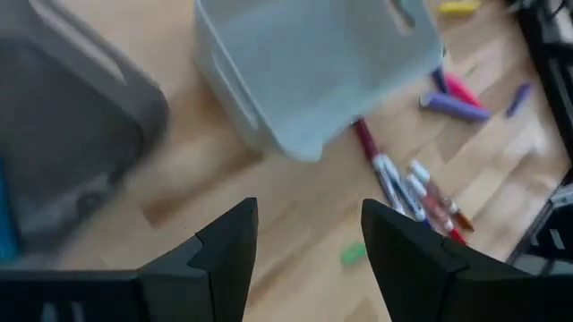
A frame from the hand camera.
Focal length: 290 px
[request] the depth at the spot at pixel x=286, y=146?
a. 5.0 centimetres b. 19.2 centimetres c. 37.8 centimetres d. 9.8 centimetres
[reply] b.
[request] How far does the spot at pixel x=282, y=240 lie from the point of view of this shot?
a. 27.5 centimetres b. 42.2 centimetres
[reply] a.
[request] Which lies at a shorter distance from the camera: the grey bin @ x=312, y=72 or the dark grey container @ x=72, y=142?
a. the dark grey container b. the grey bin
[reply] a.
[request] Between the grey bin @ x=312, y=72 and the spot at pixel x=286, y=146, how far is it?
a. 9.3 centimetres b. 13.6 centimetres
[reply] b.
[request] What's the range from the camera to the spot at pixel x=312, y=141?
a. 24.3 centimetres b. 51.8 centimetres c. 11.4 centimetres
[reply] a.
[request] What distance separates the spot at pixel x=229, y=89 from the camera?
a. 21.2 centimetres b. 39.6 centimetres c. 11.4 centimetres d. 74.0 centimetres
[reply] a.
